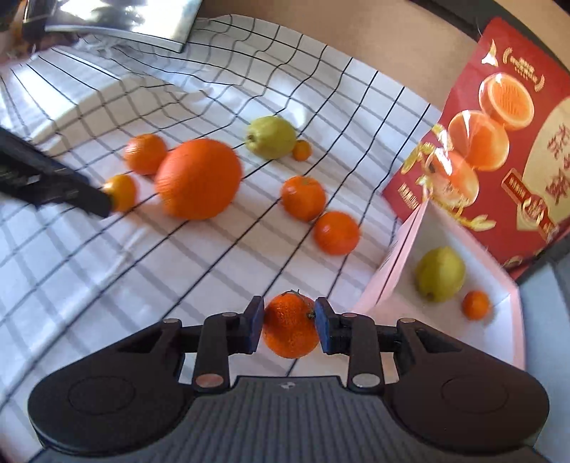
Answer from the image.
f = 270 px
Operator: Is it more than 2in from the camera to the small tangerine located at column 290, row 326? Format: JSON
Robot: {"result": true}
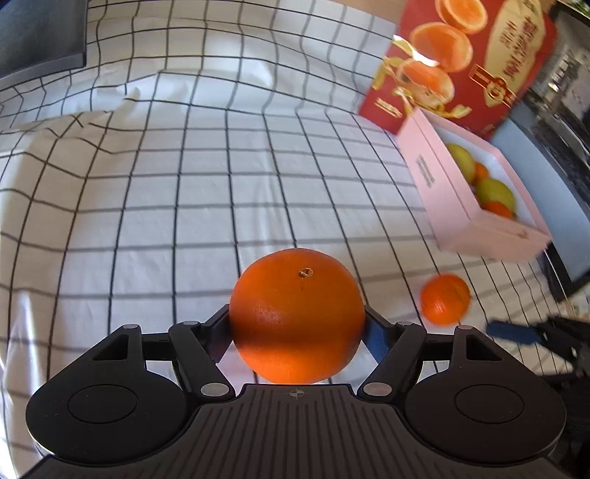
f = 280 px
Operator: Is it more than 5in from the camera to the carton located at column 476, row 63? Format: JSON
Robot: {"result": true}
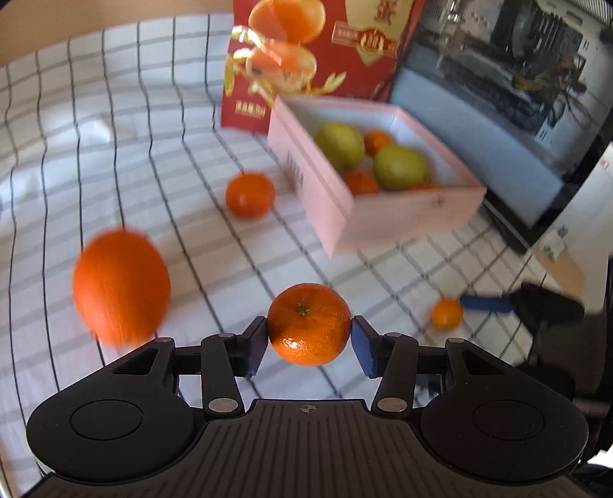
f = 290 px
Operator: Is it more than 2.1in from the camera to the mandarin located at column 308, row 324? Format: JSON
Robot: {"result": true}
